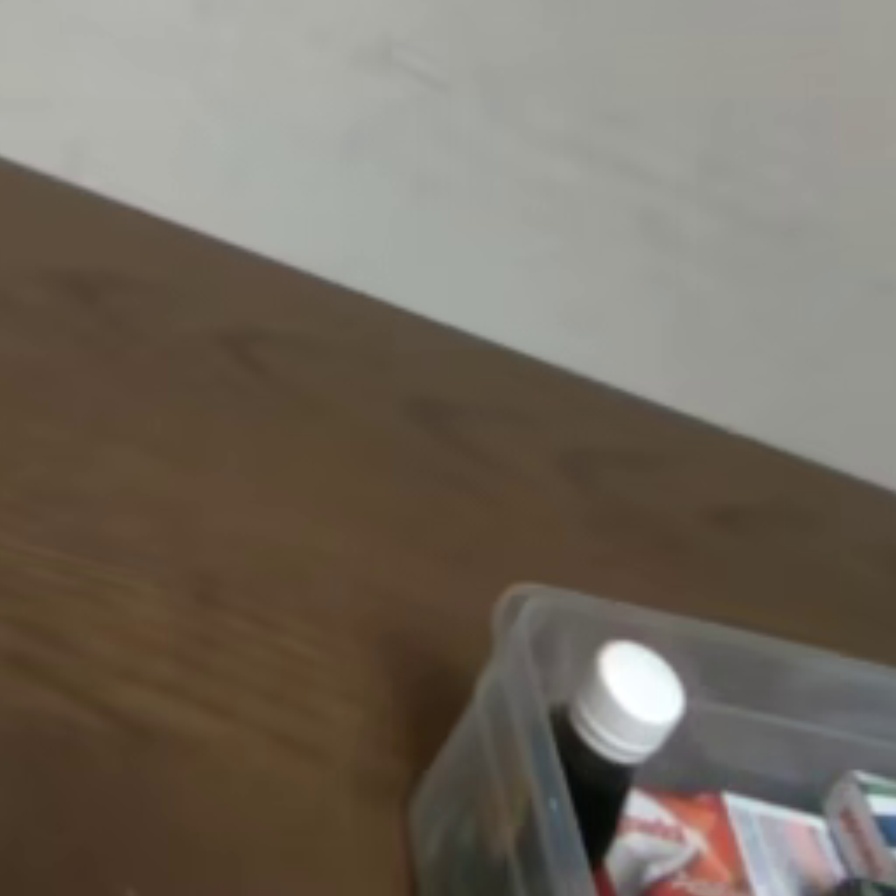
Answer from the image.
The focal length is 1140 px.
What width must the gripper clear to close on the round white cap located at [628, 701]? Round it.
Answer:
About 3 centimeters
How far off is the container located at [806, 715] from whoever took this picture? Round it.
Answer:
About 43 centimeters
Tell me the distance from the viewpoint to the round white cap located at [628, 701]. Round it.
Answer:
About 33 centimeters
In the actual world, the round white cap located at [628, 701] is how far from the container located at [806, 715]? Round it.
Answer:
About 14 centimeters
